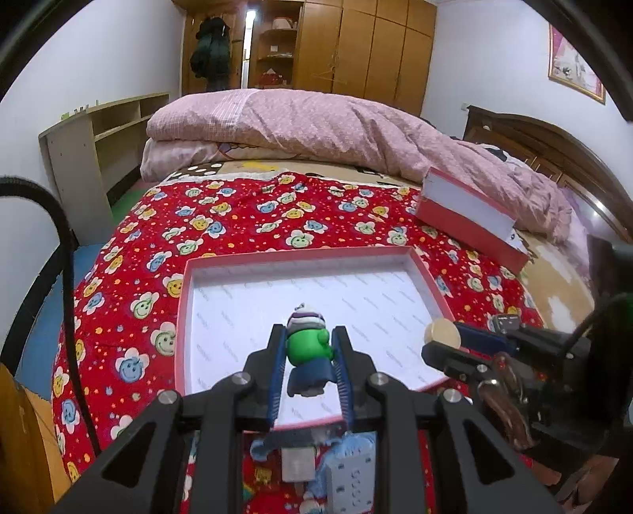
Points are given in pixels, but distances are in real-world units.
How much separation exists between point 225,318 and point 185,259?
0.114 meters

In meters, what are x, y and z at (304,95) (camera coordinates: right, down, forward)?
(-0.007, -0.602, 0.678)

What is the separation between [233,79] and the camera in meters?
2.137

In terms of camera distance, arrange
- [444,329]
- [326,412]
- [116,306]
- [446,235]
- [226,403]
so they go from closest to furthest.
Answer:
[226,403]
[444,329]
[326,412]
[116,306]
[446,235]

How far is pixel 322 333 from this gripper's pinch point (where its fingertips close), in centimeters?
2.2

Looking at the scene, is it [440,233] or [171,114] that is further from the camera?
[171,114]

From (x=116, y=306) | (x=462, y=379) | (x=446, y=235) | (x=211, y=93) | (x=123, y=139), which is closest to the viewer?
(x=462, y=379)

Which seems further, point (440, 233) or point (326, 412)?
point (440, 233)

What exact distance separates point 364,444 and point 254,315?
16.6 centimetres

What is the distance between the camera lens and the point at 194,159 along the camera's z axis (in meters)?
0.606

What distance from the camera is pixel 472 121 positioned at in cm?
153.4

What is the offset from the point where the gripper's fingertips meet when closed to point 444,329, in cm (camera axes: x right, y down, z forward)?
(10.1, 0.9, 2.2)

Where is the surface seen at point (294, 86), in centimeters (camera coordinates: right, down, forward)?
(-12.7, -204.2, 212.4)

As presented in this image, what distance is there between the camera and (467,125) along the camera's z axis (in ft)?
5.284

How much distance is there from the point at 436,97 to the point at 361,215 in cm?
285.8

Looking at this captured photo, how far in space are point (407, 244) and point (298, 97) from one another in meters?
0.654

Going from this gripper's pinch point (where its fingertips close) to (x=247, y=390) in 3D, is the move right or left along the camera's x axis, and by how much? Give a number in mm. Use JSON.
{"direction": "left", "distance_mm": 20}

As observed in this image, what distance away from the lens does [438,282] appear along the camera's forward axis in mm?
305

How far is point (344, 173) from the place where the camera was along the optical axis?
640mm

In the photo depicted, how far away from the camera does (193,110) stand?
0.553 meters

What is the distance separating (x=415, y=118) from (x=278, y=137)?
0.512m

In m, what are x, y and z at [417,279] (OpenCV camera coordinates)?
(0.146, 0.012, 0.295)

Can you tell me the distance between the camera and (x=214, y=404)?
6.5cm

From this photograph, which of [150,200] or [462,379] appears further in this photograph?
[150,200]

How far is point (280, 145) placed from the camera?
623 millimetres

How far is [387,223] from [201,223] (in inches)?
13.17

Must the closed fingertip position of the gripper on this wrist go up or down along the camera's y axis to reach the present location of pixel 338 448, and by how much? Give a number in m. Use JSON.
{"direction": "down", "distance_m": 0.110}
